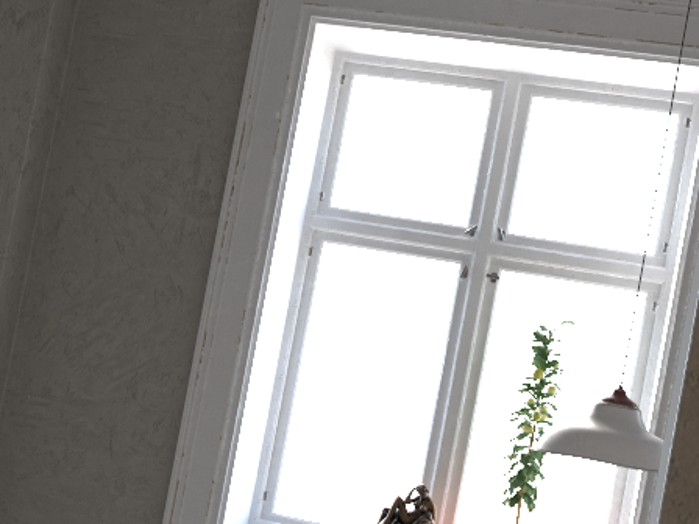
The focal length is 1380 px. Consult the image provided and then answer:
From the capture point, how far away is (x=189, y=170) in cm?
495

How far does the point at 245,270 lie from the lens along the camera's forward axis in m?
4.83

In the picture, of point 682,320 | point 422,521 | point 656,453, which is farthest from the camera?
point 422,521

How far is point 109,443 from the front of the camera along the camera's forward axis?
4875mm

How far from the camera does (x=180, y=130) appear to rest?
16.3 ft

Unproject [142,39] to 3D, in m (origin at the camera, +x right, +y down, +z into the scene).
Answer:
(-0.76, -0.81, 5.04)

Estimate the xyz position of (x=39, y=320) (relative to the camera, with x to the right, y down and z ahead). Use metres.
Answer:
(-1.13, 0.21, 4.98)

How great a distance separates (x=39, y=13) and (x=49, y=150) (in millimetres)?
496

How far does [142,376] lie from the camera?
488 centimetres

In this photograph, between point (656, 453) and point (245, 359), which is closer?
point (656, 453)

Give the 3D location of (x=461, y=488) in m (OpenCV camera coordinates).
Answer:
(0.40, 0.83, 5.04)

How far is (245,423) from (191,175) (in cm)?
91

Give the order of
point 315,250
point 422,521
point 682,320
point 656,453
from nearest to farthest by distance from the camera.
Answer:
point 656,453 < point 682,320 < point 422,521 < point 315,250

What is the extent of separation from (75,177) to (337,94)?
1.04m

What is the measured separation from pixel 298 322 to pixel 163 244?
63 centimetres

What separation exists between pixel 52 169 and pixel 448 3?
1.54 meters

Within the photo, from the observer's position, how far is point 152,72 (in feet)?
16.5

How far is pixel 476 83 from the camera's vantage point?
17.1ft

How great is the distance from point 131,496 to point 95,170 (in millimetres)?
1191

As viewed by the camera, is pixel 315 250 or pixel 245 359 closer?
pixel 245 359

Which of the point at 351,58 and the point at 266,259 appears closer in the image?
the point at 266,259

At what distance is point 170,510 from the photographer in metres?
4.78

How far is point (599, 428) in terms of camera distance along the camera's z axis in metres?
3.56
